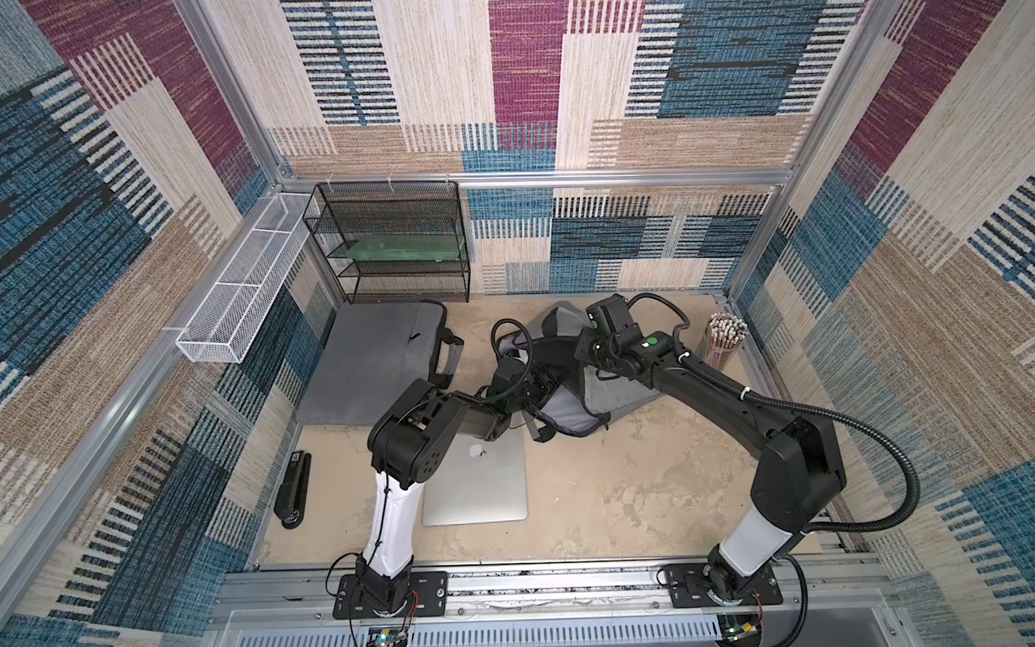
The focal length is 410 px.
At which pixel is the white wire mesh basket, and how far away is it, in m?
(223, 328), 0.716 m
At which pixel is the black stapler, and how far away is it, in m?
(289, 505), 0.803 m
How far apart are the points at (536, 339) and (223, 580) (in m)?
0.763
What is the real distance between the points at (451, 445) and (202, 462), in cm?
49.0
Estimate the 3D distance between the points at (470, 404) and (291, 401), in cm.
59.4
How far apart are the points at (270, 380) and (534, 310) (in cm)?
68.4
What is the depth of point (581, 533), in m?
0.819
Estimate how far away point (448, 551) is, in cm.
79.9
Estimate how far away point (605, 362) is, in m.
0.717
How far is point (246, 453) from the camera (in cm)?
83.9
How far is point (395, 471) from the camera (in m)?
0.578
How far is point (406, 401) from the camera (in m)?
0.589
